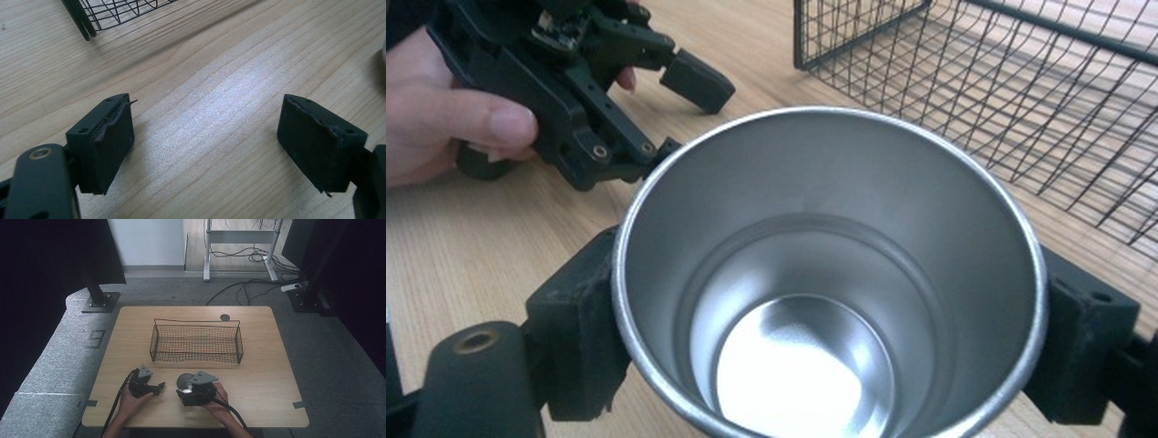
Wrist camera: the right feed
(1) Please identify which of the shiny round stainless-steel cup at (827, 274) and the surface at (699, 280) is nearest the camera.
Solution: The surface at (699, 280) is in front.
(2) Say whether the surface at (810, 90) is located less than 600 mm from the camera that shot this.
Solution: Yes
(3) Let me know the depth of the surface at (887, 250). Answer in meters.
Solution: Somewhere near 0.112 m.
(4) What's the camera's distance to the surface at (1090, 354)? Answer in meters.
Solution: Its depth is about 0.064 m.
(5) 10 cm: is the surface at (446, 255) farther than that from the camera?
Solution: Yes
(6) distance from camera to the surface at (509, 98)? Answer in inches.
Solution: The depth is 6.1 in.
